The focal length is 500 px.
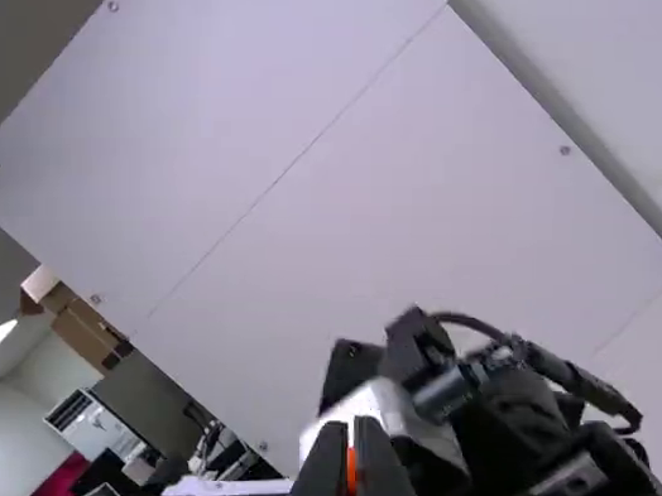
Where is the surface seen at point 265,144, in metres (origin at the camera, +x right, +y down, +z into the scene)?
(-0.104, -0.167, 0.813)

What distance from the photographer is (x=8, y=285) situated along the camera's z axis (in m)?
3.749

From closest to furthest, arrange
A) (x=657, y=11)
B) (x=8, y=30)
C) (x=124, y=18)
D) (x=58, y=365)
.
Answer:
(x=657, y=11)
(x=8, y=30)
(x=124, y=18)
(x=58, y=365)

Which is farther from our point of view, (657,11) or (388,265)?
(388,265)

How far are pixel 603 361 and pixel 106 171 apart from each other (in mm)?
890

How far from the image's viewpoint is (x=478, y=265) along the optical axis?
2.730 feet

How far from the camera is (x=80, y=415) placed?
514.0cm

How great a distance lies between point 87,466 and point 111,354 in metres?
2.963

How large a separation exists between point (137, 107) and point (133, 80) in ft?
0.140

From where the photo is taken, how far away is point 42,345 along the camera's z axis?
16.621ft

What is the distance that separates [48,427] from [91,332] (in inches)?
121.57

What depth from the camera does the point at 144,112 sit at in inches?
31.93

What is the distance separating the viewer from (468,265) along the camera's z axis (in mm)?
833

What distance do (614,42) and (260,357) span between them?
69.8 cm

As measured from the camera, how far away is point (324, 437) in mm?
81

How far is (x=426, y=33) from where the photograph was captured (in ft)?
2.565

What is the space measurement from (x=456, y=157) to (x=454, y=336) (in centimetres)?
30.6

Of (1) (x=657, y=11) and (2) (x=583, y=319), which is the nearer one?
(1) (x=657, y=11)

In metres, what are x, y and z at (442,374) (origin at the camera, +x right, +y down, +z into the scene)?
(0.035, 0.039, 0.152)

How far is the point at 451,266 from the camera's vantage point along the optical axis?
834 mm

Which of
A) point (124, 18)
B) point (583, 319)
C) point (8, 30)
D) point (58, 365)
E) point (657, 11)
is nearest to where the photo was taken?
point (657, 11)

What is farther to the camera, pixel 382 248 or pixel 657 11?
pixel 382 248

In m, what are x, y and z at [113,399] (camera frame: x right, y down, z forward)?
(-0.705, 0.492, 1.613)
